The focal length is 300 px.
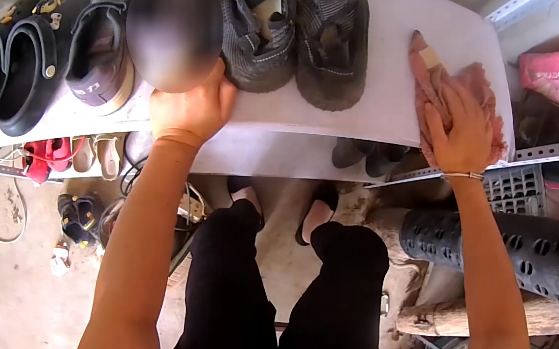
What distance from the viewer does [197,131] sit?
33.2 centimetres

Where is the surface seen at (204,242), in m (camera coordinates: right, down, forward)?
(-0.141, 0.125, 0.550)

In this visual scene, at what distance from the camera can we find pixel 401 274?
1072mm

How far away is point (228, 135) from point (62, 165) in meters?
0.531

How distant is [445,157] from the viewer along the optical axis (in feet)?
1.202

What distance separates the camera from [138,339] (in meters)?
0.174

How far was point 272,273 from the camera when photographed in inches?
38.17

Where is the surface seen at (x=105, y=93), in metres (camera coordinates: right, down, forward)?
(-0.194, -0.102, 0.295)

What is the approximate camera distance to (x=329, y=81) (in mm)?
329

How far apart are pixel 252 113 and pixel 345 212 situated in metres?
0.715

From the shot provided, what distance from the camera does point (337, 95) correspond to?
33.6cm

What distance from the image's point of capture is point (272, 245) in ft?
3.264

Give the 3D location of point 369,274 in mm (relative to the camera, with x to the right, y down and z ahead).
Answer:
(178, 193, 556)

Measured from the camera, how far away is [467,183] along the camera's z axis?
1.141 ft

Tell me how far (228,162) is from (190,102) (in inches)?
21.33
